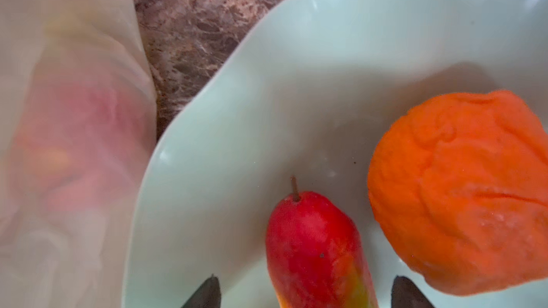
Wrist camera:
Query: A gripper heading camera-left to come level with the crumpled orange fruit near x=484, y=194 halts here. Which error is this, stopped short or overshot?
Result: overshot
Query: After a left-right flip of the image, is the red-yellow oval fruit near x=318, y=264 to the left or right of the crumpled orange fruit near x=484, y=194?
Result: right
